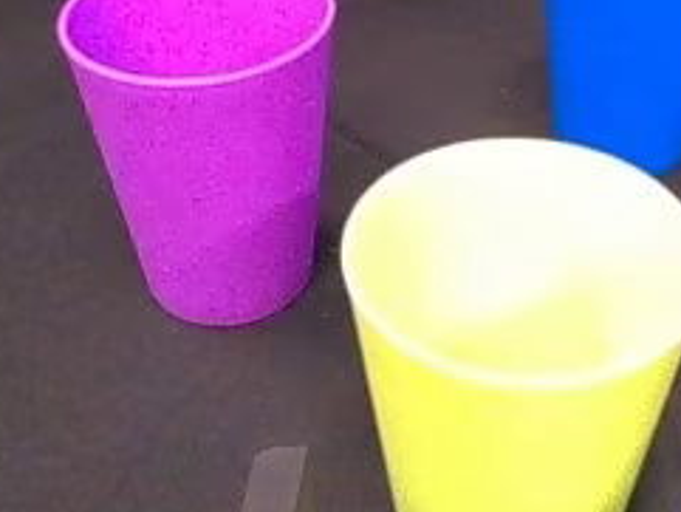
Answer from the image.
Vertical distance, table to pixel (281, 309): 0.0 inches.
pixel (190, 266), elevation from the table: 1.0 inches.
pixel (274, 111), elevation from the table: 2.7 inches.
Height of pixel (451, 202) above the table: 2.9 inches.
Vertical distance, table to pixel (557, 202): 2.8 inches.
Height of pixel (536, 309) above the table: 1.9 inches.
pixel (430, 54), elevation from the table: 0.0 inches.
